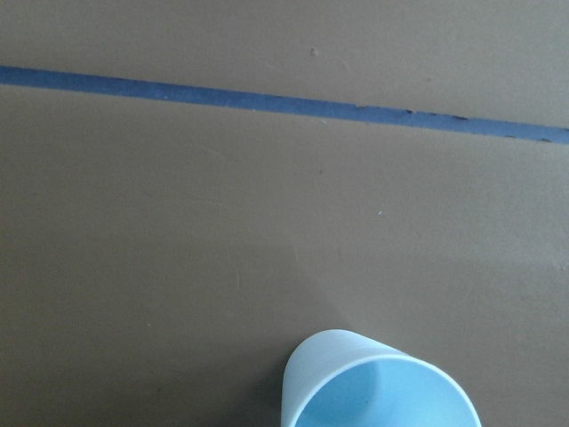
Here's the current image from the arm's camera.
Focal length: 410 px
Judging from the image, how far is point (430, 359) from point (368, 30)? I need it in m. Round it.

0.20 m

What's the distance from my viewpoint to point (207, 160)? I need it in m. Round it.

0.23 m

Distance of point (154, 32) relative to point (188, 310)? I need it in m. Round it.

0.16 m

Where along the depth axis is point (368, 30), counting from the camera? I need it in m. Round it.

0.25 m

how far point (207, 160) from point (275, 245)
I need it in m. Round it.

0.06 m

